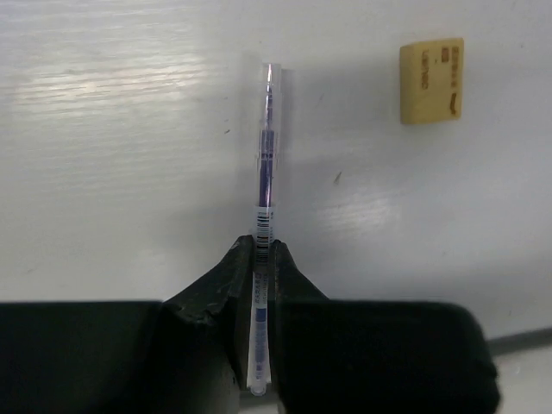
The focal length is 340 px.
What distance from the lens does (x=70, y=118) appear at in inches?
5.16

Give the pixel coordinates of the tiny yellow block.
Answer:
(431,79)

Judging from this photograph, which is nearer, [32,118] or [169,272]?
[32,118]

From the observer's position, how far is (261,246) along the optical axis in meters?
0.142

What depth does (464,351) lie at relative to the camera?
0.031 m

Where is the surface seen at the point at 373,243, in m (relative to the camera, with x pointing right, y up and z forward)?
(0.048, -0.016, 0.166)

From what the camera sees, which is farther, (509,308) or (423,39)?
(509,308)

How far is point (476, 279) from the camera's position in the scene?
182 millimetres

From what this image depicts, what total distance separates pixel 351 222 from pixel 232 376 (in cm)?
10.4

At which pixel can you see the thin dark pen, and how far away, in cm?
[266, 155], 14.0 cm

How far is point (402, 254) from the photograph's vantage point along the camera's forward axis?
170 mm

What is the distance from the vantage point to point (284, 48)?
134 millimetres

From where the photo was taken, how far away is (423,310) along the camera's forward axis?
0.034 meters

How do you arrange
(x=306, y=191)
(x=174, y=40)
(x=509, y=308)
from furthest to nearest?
(x=509, y=308) → (x=306, y=191) → (x=174, y=40)

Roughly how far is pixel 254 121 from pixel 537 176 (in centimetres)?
14.4

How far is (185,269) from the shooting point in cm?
15.7

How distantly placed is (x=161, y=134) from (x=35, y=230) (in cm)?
6.8

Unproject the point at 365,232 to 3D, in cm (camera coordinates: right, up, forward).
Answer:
(4.3, -1.1, 16.4)

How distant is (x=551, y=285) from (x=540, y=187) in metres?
0.062
